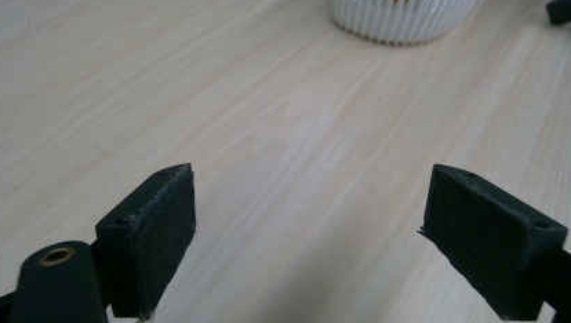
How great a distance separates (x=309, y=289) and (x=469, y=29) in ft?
0.874

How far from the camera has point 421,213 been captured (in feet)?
0.559

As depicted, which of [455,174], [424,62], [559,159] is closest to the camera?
[455,174]

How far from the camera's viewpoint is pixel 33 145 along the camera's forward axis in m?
0.198

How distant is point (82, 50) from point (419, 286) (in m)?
0.308

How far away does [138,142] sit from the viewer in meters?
0.199

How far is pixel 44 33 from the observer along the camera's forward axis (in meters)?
0.268

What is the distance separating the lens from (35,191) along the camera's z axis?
0.588ft

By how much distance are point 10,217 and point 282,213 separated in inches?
6.14

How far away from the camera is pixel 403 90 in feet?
0.738

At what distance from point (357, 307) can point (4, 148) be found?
241mm

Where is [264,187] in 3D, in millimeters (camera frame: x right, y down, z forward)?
(-13, 15, 180)

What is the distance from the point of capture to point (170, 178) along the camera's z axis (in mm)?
85

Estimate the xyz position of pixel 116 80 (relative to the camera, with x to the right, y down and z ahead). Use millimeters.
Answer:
(-133, -63, 233)

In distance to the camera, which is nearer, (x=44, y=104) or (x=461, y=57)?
(x=44, y=104)

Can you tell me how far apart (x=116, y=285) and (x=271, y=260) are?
0.319ft

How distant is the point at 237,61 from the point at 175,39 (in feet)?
0.215

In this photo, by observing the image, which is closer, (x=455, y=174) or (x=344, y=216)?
(x=455, y=174)

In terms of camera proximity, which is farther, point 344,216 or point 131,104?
point 131,104

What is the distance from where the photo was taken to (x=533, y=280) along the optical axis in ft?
0.220

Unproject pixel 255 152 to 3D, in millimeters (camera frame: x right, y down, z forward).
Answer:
(-19, -6, 194)

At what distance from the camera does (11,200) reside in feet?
0.576

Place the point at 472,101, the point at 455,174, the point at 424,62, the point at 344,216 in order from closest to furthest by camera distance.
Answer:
the point at 455,174
the point at 344,216
the point at 472,101
the point at 424,62
